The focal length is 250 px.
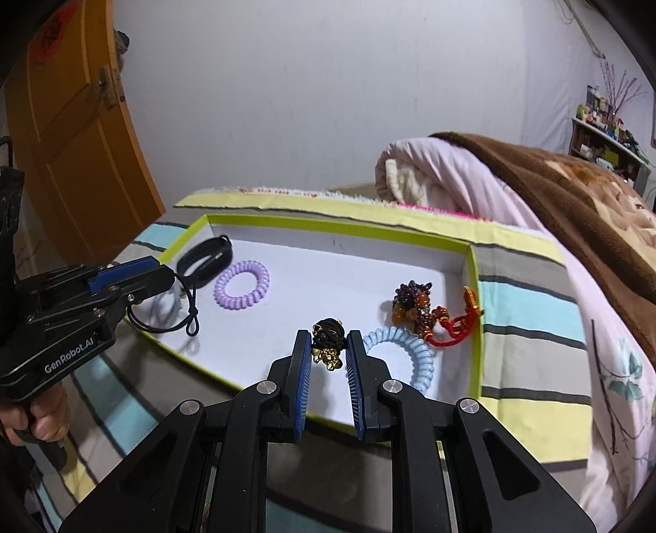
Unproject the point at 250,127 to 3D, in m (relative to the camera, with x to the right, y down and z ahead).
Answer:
(-0.344, -0.676, 0.974)

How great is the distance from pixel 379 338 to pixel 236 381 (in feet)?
0.333

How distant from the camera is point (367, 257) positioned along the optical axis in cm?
22.5

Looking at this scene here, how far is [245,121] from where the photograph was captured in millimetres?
950

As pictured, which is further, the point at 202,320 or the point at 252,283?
the point at 252,283

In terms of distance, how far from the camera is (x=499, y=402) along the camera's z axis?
0.386 feet

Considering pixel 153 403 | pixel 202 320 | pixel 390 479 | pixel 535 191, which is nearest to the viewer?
pixel 390 479

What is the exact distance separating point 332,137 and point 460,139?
30.08 inches

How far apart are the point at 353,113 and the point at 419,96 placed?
0.346 meters

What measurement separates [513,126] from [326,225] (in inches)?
63.97

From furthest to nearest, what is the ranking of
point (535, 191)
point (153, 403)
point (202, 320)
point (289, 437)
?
1. point (535, 191)
2. point (202, 320)
3. point (153, 403)
4. point (289, 437)

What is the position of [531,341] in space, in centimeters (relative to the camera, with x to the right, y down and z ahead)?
(15.5, 5.0, 13.9)

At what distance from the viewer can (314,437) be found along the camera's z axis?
4.93 inches

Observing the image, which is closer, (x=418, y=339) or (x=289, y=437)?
(x=289, y=437)

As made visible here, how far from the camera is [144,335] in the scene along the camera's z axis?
0.187 metres

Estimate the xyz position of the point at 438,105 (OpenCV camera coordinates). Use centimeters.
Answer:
(56.0, -84.7, 95.4)

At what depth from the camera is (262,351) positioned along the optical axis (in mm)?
170

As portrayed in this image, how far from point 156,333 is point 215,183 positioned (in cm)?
116.8

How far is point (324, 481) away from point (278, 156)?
4.027 ft

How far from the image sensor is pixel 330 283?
0.210 meters

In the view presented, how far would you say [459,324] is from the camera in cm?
15.0

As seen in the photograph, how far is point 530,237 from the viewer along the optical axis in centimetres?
21.7

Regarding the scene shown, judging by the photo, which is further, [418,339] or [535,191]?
[535,191]
